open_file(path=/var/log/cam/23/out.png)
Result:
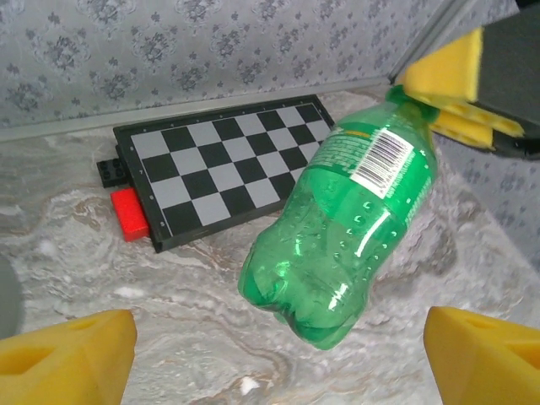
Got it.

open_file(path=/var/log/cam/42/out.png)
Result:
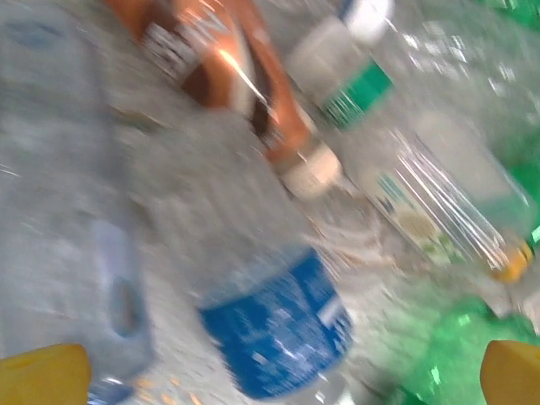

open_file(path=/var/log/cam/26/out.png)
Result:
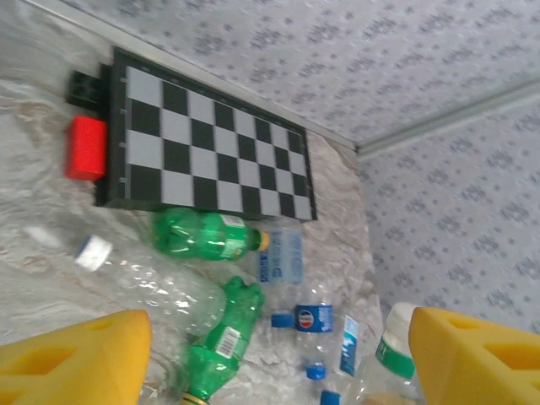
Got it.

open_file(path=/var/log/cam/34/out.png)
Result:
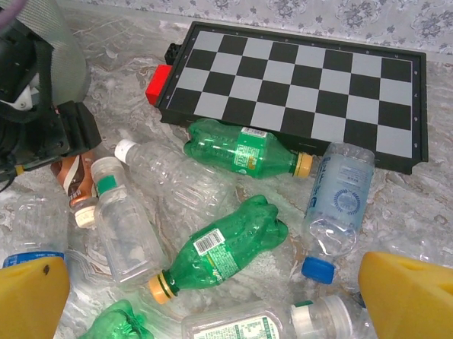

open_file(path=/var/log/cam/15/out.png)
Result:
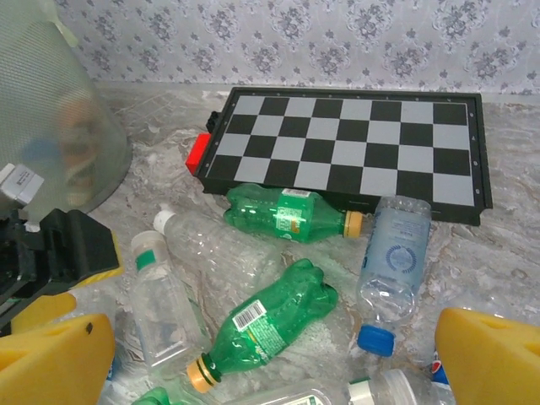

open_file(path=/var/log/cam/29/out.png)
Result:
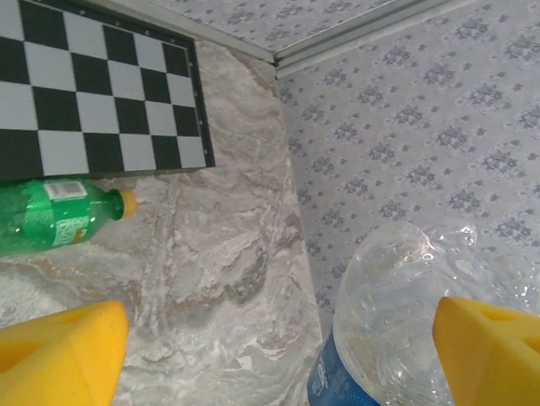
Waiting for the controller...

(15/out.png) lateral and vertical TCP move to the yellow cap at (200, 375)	7 centimeters left, then 20 centimeters down
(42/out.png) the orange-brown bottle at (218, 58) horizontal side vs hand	Left
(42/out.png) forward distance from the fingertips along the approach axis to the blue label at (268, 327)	5 centimeters
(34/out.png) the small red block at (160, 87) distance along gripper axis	38 centimeters
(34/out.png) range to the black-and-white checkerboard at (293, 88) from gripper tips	37 centimeters
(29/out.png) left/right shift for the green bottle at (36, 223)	19 centimeters left
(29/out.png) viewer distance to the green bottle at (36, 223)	29 centimeters
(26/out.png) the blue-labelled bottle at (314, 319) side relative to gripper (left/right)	Right
